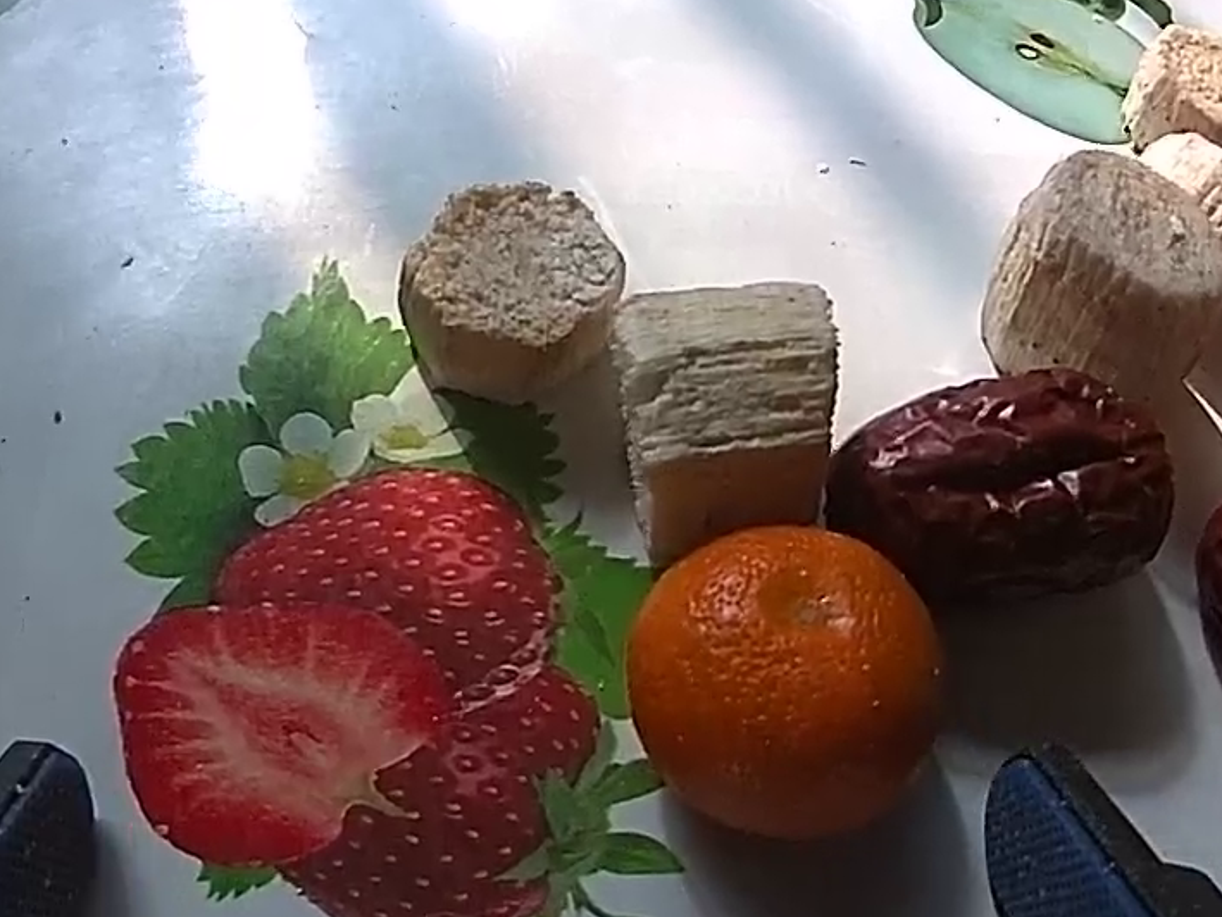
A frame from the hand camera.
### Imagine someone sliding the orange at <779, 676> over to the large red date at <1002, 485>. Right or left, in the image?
right

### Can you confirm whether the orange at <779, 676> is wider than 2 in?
no

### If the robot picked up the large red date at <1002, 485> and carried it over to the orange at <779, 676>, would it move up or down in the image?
down

